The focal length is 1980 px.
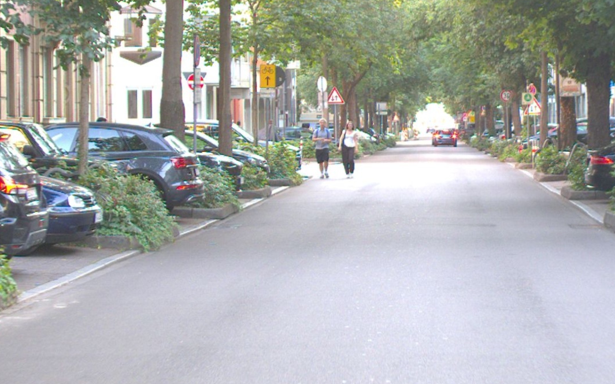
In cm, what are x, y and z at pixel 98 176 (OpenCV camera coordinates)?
(-277, -20, 2634)

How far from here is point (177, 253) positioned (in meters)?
25.5

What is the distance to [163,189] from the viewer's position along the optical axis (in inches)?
1075

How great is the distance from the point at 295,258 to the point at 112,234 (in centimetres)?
280

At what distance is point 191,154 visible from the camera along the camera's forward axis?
32.9m

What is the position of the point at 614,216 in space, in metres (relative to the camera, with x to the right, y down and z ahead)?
(5.36, 0.42, 34.57)

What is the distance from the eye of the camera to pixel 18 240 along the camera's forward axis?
2018 centimetres

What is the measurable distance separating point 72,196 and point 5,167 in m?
3.44

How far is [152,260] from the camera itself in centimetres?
2448

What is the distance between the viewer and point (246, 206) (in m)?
36.9

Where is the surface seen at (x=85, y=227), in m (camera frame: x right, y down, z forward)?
(-2.66, 0.42, 23.81)

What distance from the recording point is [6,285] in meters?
17.4

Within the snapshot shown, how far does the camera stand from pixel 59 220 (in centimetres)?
2078

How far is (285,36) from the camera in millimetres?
52476

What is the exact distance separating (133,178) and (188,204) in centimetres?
430
